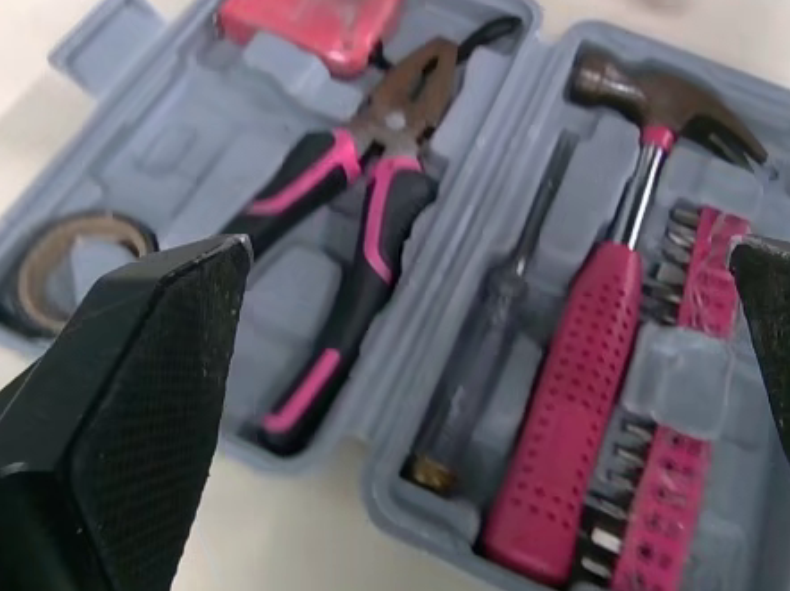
I'd like to know the width of the hammer handle seen at 535,516. Roughly is fine.
=> 22mm
What is the longest measurement of the hammer handle seen at 535,516? Roughly is fine.
=> 101mm
Give me the range from the camera to the hammer handle seen at 535,516. Roughly is fine.
=> 183mm
what is distance of the case to the camera
Roughly is fine.
=> 246mm
